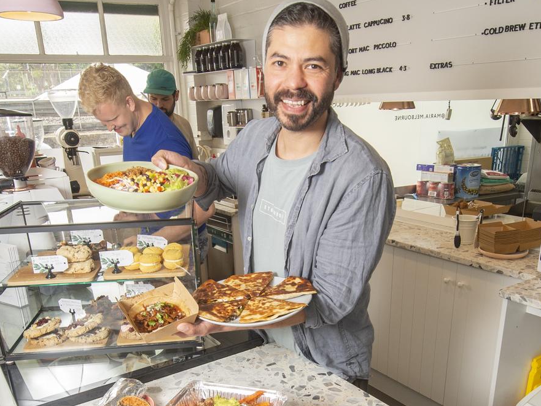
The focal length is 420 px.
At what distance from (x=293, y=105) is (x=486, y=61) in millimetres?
2018

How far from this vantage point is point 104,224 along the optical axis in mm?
1426

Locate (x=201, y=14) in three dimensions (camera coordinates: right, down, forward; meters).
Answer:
(-0.85, -2.29, 5.01)

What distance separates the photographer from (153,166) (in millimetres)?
1544

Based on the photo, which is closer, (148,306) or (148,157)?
(148,306)

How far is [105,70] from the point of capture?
2.18 m

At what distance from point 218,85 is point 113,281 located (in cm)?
381

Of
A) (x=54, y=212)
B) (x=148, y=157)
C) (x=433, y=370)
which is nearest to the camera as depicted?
(x=54, y=212)

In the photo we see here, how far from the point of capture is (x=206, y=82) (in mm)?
5395

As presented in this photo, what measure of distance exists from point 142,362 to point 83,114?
484 centimetres

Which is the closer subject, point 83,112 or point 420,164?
point 420,164

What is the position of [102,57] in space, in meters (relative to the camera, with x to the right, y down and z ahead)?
(-2.23, -1.93, 5.31)

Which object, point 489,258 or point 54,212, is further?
point 489,258

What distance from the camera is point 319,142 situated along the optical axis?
1.41 metres

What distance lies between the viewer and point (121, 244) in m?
1.46

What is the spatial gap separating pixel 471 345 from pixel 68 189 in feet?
8.00

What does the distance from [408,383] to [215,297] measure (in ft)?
6.99

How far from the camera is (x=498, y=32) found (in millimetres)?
2674

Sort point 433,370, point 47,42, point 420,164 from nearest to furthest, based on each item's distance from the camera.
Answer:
point 433,370
point 420,164
point 47,42

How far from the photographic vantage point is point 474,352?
244cm

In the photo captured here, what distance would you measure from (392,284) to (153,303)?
75.4 inches

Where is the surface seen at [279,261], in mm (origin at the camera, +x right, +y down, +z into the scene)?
(28, 204, 1444)

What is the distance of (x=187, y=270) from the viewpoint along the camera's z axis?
150cm
